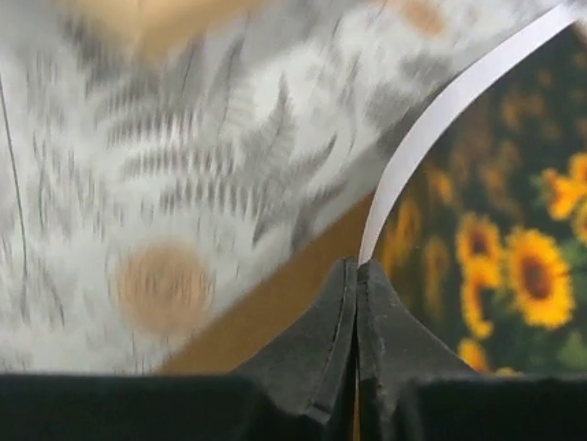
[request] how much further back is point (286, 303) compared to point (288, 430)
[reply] 0.232 m
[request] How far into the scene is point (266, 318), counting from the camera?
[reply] 0.269 m
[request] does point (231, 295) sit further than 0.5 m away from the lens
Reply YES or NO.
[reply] NO
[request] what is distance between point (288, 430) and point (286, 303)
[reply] 0.233 m
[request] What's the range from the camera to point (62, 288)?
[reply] 0.249 m
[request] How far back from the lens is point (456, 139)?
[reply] 0.332 m
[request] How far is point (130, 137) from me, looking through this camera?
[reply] 0.280 m
